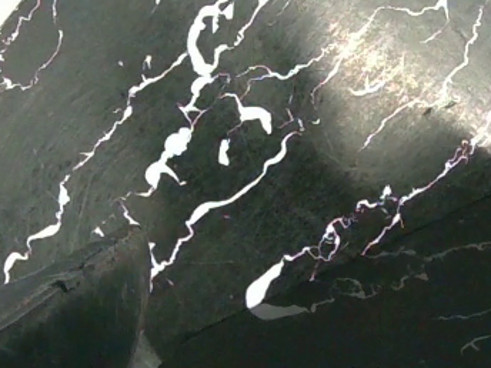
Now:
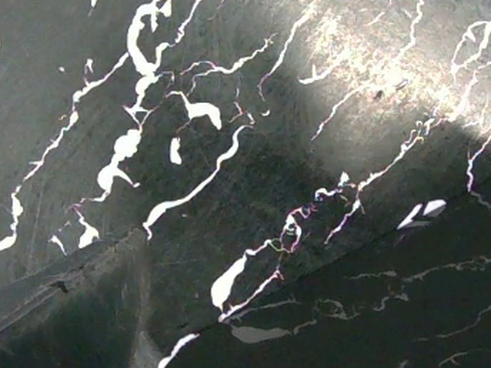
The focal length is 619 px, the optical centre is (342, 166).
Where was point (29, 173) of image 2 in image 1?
[79, 163]
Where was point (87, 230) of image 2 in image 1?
[130, 224]
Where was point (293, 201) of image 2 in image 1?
[334, 211]
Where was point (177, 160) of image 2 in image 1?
[225, 161]
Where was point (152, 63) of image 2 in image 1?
[209, 64]
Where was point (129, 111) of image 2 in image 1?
[182, 110]
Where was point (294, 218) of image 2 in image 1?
[334, 228]
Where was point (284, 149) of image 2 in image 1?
[331, 158]
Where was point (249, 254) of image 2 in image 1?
[286, 259]
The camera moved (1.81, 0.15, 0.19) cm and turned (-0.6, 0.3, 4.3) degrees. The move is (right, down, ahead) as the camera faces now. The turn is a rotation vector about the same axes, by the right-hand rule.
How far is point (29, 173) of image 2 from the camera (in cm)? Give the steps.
Same point in image 1: (79, 163)
Lens distortion: small
With the camera's turn undone = (79, 163) rotated by (0.6, -0.3, -4.3) degrees = (75, 176)
Disparity in x = 75 - 29 = 46 px
Pixels from centre = 75 - 342 = -267 px
Depth = (focal length * move right - pixels from centre * move ahead) / disparity = (619 * 1.81 - (-267) * 0.19) / 46 = (1120.39 - (-50.73)) / 46 = 1171.12 / 46 = 25.5 cm
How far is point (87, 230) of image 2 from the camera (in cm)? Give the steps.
Same point in image 1: (130, 224)
Lens distortion: small
With the camera's turn undone = (130, 224) rotated by (0.6, -0.3, -4.3) degrees = (131, 233)
Disparity in x = 131 - 87 = 44 px
Pixels from centre = 131 - 342 = -211 px
Depth = (focal length * move right - pixels from centre * move ahead) / disparity = (619 * 1.81 - (-211) * 0.19) / 44 = (1120.39 - (-40.09)) / 44 = 1160.48 / 44 = 26.4 cm
